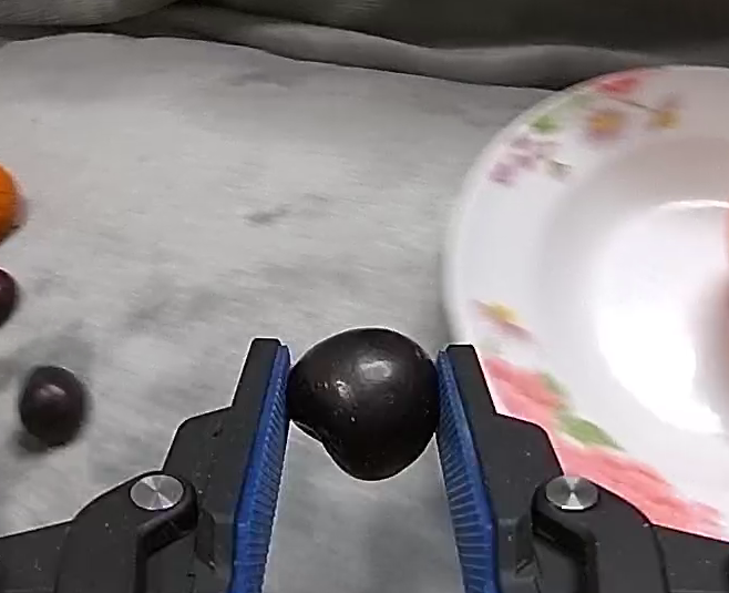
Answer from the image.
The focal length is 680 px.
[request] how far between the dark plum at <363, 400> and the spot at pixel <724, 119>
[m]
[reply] 0.182
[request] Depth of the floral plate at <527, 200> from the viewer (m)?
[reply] 0.210
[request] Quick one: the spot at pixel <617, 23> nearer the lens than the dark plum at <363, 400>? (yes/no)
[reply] No
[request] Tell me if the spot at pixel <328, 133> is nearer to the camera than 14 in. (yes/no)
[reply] Yes
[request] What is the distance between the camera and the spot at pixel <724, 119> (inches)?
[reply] 8.5
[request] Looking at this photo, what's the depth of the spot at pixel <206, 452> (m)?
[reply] 0.093
